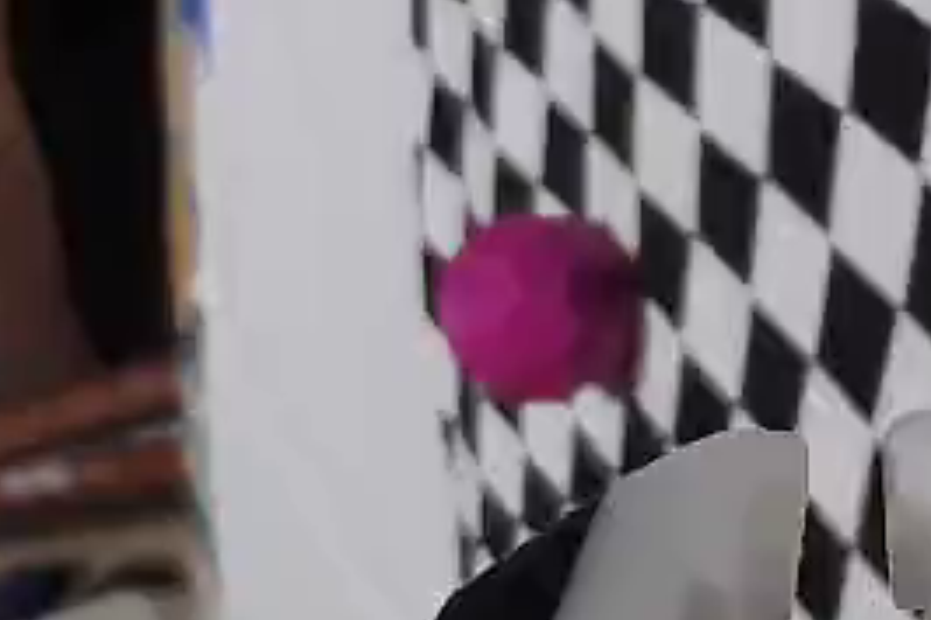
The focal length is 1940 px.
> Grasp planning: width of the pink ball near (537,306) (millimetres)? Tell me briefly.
That'd be about 34 mm.
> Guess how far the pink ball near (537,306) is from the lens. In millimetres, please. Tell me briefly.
320 mm, roughly.
